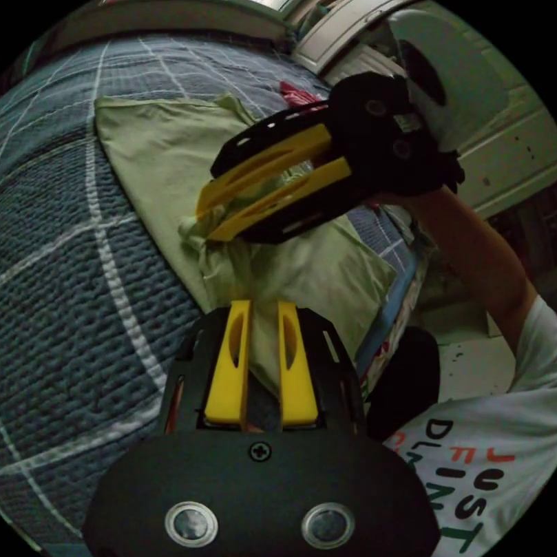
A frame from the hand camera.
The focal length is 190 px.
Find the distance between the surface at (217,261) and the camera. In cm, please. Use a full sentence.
The camera sees the surface at (217,261) at a depth of 16.5 centimeters.
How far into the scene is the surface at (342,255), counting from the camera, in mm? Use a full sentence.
The surface at (342,255) is at a depth of 288 millimeters.
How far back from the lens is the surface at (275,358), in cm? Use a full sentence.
From the lens, the surface at (275,358) is about 18.0 centimeters away.
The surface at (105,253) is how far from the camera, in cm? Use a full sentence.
The z-distance from the camera to the surface at (105,253) is 13.2 centimeters.
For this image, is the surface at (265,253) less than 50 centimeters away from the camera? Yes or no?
yes
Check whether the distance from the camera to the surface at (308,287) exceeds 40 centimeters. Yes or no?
no
